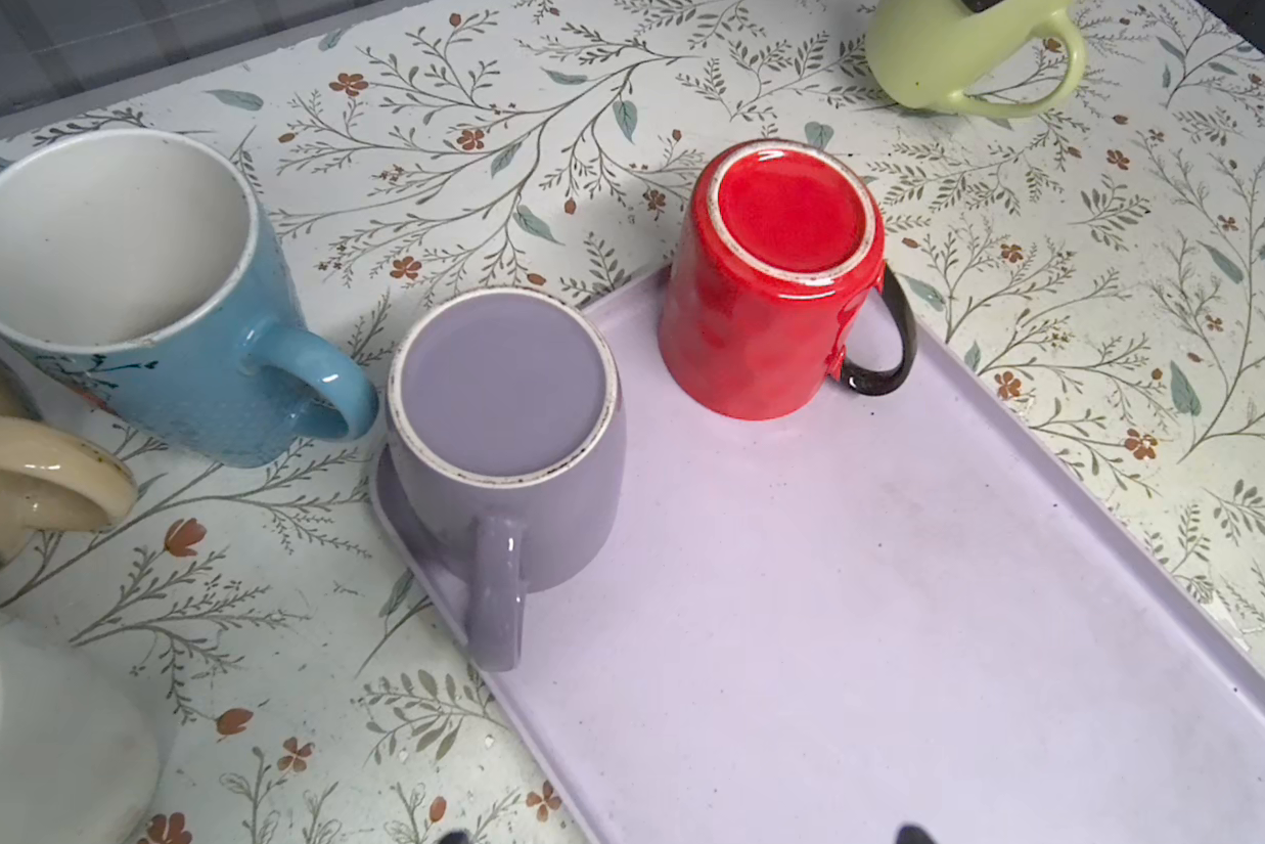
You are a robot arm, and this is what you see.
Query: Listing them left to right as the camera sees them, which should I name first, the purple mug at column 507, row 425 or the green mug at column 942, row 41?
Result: The purple mug
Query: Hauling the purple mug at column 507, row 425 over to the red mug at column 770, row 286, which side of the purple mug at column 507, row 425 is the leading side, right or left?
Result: Right
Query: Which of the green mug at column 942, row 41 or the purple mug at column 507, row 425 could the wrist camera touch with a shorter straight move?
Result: The purple mug
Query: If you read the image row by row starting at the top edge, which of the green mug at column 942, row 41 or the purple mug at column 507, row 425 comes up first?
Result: The green mug
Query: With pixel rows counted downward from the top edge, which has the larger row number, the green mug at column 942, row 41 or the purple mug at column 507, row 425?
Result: The purple mug
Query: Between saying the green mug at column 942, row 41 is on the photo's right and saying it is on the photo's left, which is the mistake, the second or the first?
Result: The second
